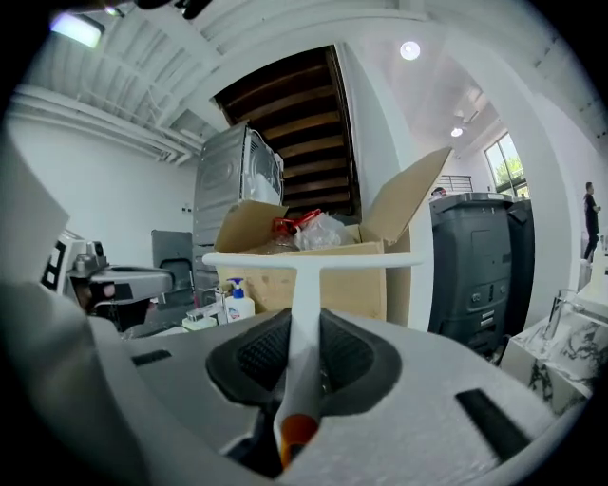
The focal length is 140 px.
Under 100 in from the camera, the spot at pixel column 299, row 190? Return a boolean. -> True
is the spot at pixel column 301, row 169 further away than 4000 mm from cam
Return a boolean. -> False
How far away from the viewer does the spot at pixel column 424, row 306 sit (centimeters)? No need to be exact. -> Somewhere near 42 cm.
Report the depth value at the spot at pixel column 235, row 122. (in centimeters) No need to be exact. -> Its depth is about 134 cm.
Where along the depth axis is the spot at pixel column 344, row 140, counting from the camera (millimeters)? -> That's 1369 mm.
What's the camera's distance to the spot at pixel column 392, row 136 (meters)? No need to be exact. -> Approximately 0.47 m.
